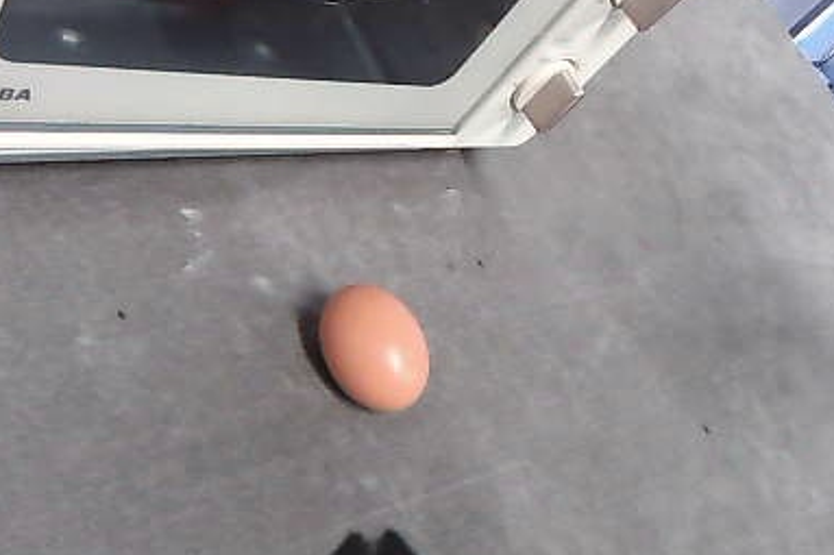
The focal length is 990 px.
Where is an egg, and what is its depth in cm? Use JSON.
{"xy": [371, 331], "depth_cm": 42.3}
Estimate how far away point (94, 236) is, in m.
0.407
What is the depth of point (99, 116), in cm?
38.3
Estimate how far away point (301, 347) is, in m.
0.437
